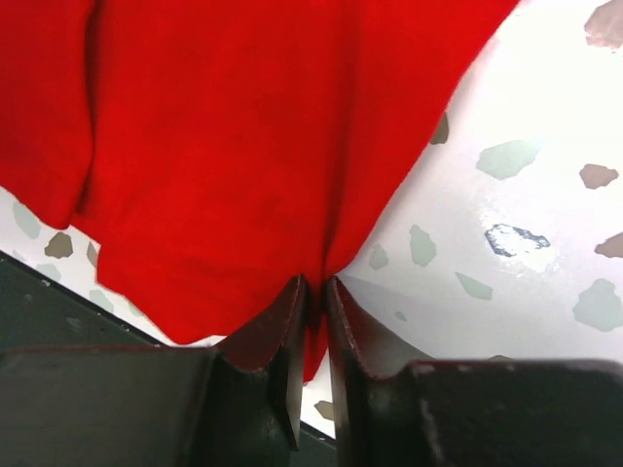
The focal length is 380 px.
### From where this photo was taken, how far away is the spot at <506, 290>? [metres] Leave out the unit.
0.135

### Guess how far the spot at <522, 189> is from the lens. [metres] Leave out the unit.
0.121

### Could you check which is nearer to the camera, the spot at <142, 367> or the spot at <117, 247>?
spot at <142, 367>

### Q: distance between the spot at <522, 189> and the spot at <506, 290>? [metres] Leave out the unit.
0.037

